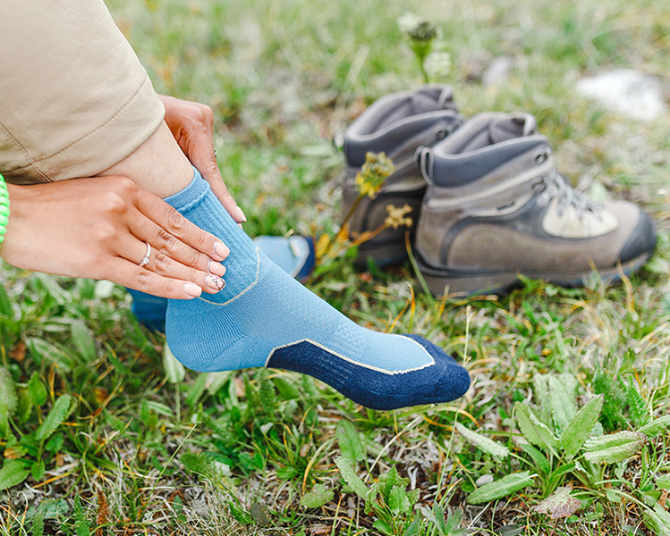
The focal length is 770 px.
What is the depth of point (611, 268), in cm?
90.7
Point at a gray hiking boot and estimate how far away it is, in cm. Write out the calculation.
Location: (516, 214)
Opposite edges: (428, 189), (650, 254)
Apparent size = √((650 - 428)² + (254 - 189)²) = 231 px
Actual size ≈ 26.6 cm
Distance from the camera = focal length · actual size / apparent size = 770 · 26.6 / 231 = 88.7 cm
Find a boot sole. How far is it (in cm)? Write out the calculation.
Location: (512, 278)
Opposite edges: (428, 283), (646, 262)
Apparent size = √((646 - 428)² + (283 - 262)²) = 219 px
Actual size ≈ 25.8 cm
Distance from the camera = focal length · actual size / apparent size = 770 · 25.8 / 219 = 90.7 cm
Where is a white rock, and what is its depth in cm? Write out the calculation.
Location: (626, 93)
Opposite edges: (577, 82), (666, 105)
Apparent size = √((666 - 577)² + (105 - 82)²) = 92 px
Actual size ≈ 15.0 cm
Distance from the camera = focal length · actual size / apparent size = 770 · 15.0 / 92 = 125.5 cm
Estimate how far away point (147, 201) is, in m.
0.62
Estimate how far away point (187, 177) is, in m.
0.65
